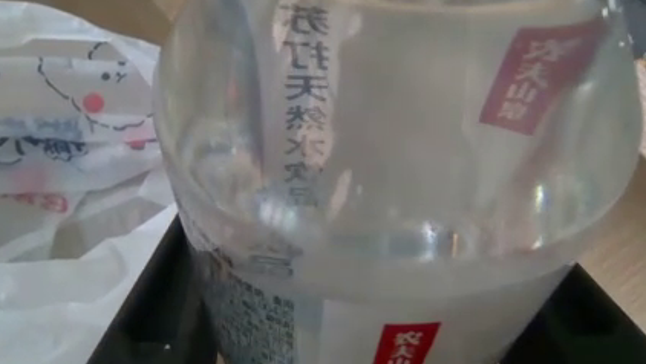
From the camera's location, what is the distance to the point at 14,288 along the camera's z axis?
17.4 centimetres

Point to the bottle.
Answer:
(395,121)

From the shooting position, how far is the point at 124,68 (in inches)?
13.72

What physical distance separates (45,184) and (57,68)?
77 millimetres

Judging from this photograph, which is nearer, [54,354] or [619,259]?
[54,354]

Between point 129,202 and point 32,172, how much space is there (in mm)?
65

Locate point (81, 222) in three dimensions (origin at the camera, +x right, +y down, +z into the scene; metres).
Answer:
(-0.152, 0.025, 0.306)

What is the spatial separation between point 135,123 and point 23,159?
8.0cm

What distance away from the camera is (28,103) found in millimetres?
308

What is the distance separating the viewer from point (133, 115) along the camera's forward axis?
14.05 inches

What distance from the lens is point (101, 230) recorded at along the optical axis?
31.3cm

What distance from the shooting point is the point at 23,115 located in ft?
1.00

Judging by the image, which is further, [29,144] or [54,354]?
[29,144]

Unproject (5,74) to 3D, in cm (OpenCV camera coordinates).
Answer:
(-19.4, -6.6, 29.9)

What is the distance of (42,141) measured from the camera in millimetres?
315

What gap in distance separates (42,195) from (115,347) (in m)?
0.27

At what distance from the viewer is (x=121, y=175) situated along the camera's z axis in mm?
355
